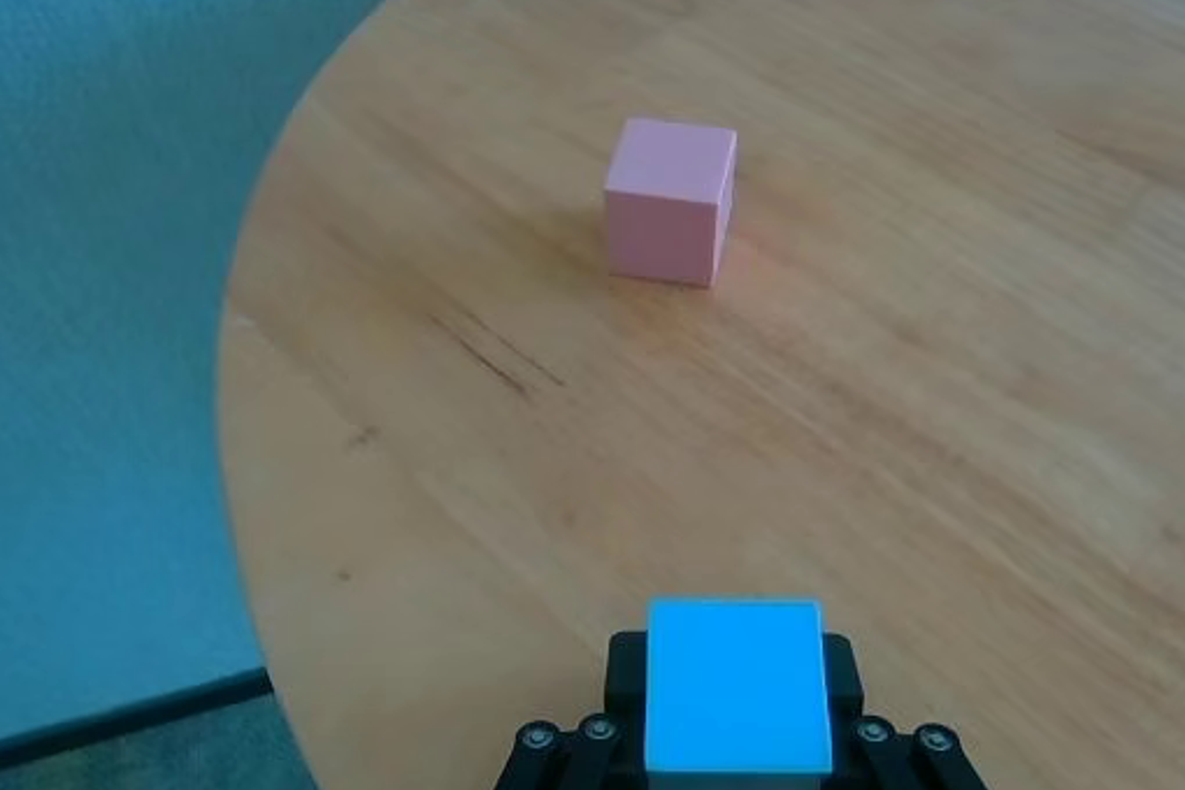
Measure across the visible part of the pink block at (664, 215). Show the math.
Real size ≈ 4.2 cm
Edges: (656, 278), (678, 122)
Apparent size = √((678 − 656)² + (278 − 122)²) = 158 px
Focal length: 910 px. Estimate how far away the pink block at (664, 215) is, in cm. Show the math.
Depth = focal length × real size ÷ apparent size = 910 × 4.2 ÷ 158 = 24.2 cm
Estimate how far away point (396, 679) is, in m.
0.18
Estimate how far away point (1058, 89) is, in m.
0.31
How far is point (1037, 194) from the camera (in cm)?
27.8
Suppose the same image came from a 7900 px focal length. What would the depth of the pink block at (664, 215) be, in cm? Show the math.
Depth = focal length × real size ÷ apparent size = 7900 × 4.2 ÷ 158 = 210.0 cm
